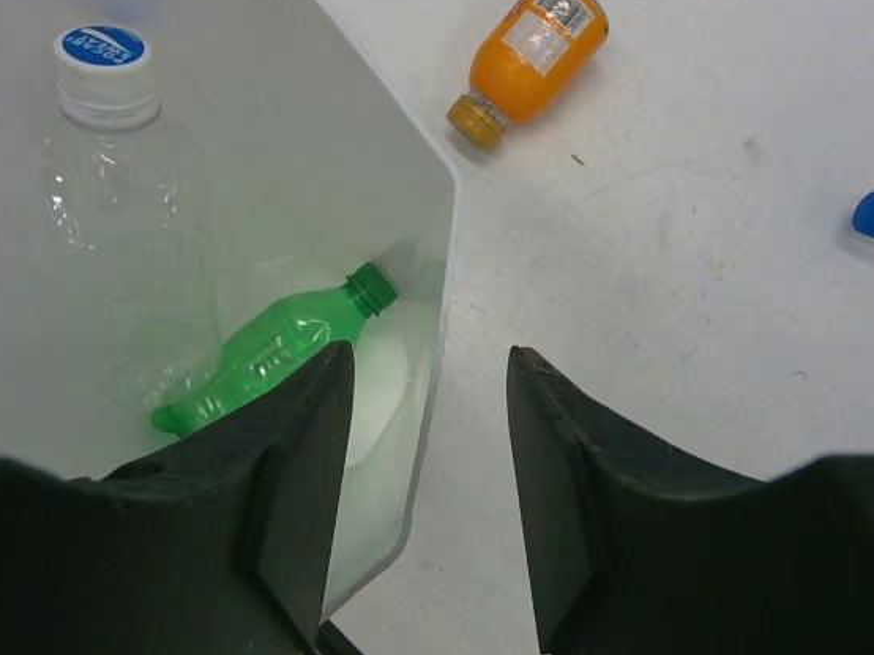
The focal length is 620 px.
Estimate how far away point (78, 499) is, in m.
0.04
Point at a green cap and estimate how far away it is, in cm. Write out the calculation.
Location: (369, 281)
Edges: (358, 269), (387, 305)
Span in pixels = √((387 − 358)² + (305 − 269)²) = 46 px
Physical span ≈ 2.9 cm
Distance = focal length × physical span / span in pixels = 620 × 2.9 / 46 = 39.1 cm
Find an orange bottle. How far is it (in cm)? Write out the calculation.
Location: (556, 27)
Edges: (491, 35), (560, 92)
Span in pixels = √((560 − 491)² + (92 − 35)²) = 89 px
Physical span ≈ 5.9 cm
Distance = focal length × physical span / span in pixels = 620 × 5.9 / 89 = 41.1 cm
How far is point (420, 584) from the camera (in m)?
0.40
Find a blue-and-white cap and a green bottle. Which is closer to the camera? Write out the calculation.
Blue-and-white cap: pixel (103, 60), depth ≈ 19.2 cm
Green bottle: pixel (298, 324), depth ≈ 36.2 cm
Depths: 19.2 < 36.2
Closer to the camera: blue-and-white cap
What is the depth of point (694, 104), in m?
0.46
